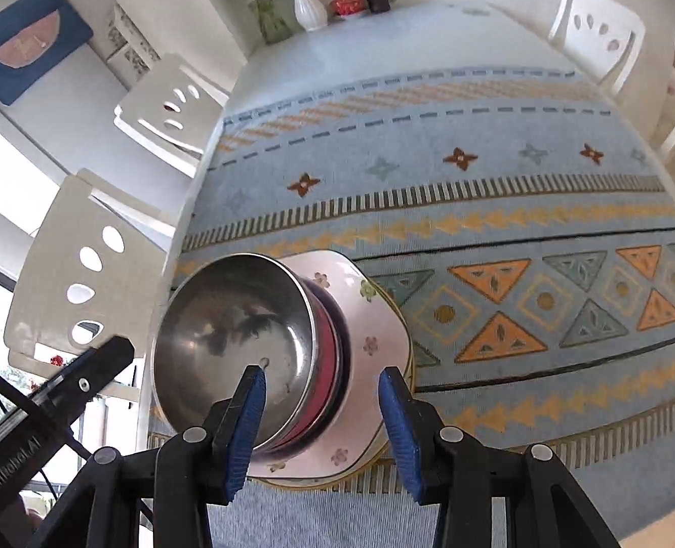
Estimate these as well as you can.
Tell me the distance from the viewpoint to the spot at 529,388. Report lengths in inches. Estimated at 8.2 in.
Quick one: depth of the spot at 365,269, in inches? The depth is 11.9 in.
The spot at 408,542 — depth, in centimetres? Roughly 17.5 cm from the viewpoint.
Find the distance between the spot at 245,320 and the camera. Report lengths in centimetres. Depth: 19.1 cm.
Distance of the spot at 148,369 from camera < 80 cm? yes
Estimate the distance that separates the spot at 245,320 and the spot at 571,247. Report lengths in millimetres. roughly 306 mm
